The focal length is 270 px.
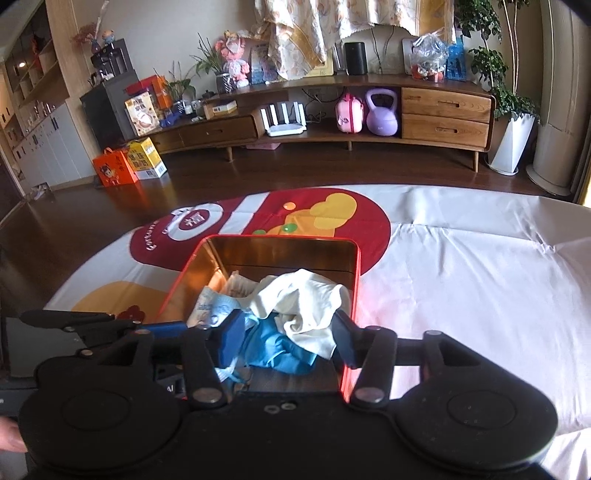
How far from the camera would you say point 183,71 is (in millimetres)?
1632

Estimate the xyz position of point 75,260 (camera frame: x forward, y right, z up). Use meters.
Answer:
(1.366, -1.364, -0.057)

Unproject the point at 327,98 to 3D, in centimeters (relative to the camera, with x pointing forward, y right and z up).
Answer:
(155.6, 23.9, 98.1)

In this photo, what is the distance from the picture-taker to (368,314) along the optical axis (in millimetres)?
275

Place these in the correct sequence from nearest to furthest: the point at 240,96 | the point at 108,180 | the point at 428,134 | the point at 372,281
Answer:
the point at 372,281, the point at 428,134, the point at 240,96, the point at 108,180

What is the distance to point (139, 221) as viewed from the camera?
58.41 inches

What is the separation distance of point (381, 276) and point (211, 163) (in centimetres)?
178.4

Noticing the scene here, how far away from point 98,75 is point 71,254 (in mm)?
1574

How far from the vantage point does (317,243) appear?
0.942 ft

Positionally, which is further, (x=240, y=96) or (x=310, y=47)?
(x=240, y=96)

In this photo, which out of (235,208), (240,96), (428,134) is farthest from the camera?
(240,96)

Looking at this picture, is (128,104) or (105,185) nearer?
(128,104)

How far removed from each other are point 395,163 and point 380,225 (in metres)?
1.230

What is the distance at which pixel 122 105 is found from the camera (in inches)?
65.59

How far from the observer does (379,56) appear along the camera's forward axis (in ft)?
4.194

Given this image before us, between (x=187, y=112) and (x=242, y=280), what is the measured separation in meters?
1.918

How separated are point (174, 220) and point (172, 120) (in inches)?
65.66

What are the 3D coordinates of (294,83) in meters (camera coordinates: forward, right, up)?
(1.357, 0.028, 0.959)

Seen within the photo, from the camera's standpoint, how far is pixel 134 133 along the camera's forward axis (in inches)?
72.52

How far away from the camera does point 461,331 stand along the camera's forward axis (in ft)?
0.770

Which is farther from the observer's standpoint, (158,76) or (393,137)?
(158,76)

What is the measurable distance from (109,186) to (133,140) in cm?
61.1

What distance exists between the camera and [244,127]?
1.533 meters
